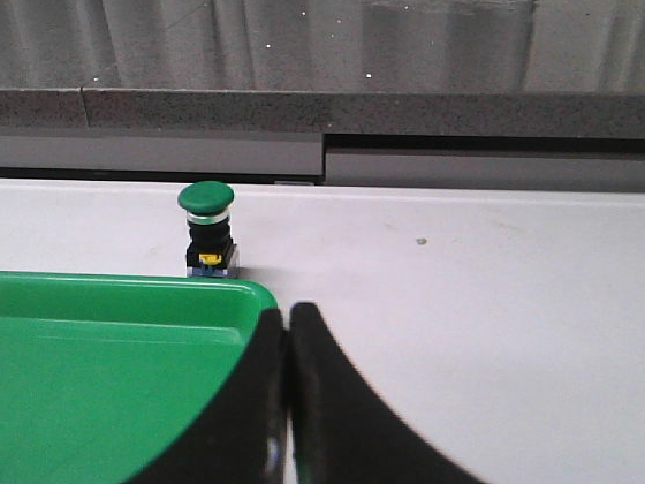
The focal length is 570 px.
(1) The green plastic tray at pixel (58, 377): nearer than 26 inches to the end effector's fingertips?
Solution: Yes.
